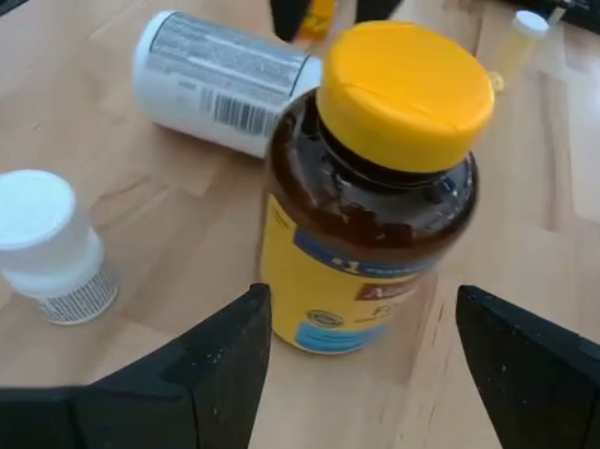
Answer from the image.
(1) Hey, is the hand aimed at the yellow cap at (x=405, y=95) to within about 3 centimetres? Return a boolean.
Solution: false
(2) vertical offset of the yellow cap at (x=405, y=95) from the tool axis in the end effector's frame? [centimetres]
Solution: up by 5.1 centimetres
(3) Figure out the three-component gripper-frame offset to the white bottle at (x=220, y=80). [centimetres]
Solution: left by 6.7 centimetres, up by 5.3 centimetres, forward by 12.6 centimetres
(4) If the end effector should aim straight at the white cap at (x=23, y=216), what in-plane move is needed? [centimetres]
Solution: left by 11.4 centimetres, up by 1.2 centimetres
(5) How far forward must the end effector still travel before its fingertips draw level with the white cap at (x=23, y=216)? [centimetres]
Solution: 3.3 centimetres
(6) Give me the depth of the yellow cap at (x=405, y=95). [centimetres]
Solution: 10.0 centimetres
